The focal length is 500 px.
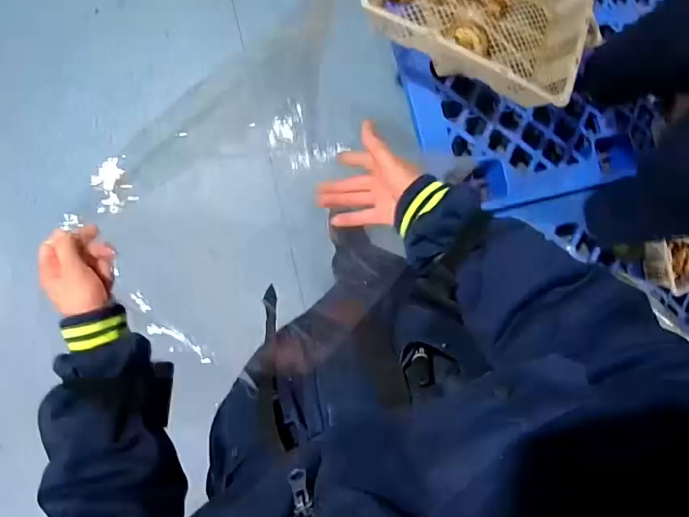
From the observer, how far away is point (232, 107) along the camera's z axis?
4.365 feet

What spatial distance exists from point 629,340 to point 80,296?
1.520 ft

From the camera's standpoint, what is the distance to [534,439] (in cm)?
21.8

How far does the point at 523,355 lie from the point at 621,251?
1.17 metres

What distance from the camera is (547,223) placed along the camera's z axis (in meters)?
1.28

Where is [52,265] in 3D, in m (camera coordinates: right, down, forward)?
(-0.268, 0.008, 0.407)

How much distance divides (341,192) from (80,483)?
41.9 centimetres

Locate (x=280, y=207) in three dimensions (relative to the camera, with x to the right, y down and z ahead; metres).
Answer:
(-0.169, -0.135, 1.322)

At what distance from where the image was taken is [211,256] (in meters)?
1.33

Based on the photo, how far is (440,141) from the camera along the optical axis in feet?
4.11

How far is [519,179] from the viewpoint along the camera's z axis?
4.239 feet

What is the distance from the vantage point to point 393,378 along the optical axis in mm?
457

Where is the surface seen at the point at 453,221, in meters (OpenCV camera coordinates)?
(0.109, -0.035, 0.488)

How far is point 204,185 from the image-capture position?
134.5 centimetres

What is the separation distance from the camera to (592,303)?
15.10 inches

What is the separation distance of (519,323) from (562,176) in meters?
0.99
